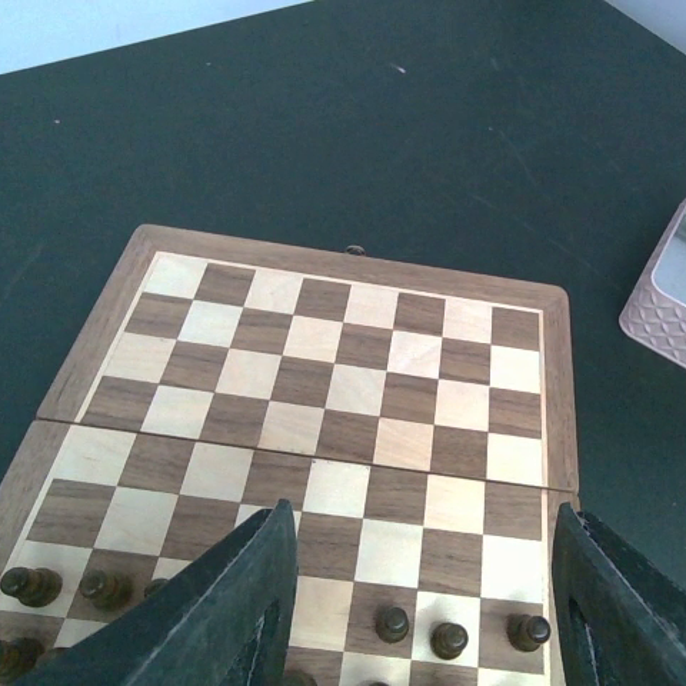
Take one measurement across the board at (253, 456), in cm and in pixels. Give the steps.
Physical size: about 28.5 cm
Opposite edges: (32, 430), (575, 496)
Size in pixels = sqrt((575 - 32)^2 + (496 - 430)^2) = 547 px
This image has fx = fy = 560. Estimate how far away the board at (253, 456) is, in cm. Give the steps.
Depth = focal length * physical size / size in pixels = 560 * 28.5 / 547 = 29.2 cm
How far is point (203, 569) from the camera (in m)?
0.069
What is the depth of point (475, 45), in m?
0.578
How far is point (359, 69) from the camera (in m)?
0.529
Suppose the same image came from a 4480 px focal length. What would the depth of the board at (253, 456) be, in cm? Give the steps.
Depth = focal length * physical size / size in pixels = 4480 * 28.5 / 547 = 233.4 cm
